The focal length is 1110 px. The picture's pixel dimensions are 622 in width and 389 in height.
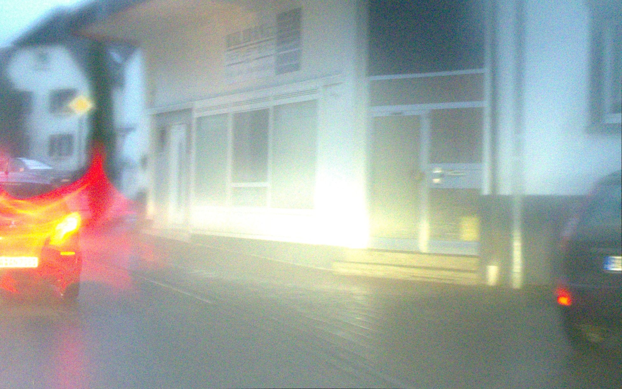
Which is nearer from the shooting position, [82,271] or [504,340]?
[504,340]

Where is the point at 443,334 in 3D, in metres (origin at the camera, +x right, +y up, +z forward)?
(1.23, -1.31, 10.18)

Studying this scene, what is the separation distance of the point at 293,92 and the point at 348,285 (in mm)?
3972

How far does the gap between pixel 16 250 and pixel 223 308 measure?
247cm

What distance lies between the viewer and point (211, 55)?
2132 cm

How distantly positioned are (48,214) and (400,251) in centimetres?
534

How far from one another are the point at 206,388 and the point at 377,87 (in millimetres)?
8386

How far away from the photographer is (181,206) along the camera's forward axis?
2249 centimetres

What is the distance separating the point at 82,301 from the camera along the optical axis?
12.0 m

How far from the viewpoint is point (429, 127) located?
15.7 meters

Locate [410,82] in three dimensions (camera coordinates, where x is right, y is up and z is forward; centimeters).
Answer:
(141, 150, 1546)

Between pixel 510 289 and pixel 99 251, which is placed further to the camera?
pixel 510 289

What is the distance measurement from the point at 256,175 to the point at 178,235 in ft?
13.0

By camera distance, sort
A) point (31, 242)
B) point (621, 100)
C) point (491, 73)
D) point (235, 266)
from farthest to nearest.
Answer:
point (235, 266) → point (491, 73) → point (621, 100) → point (31, 242)

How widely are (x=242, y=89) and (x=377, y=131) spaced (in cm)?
480

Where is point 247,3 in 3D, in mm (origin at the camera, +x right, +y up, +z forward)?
(-1013, 3052, 18214)

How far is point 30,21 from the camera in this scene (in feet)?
82.2

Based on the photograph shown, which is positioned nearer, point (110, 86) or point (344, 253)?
point (344, 253)

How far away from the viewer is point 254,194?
19.0 metres

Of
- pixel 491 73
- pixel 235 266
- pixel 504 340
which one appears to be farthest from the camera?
pixel 235 266

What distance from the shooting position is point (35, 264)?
38.9 ft

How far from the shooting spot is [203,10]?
63.0ft

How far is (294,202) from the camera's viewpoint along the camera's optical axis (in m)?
17.5
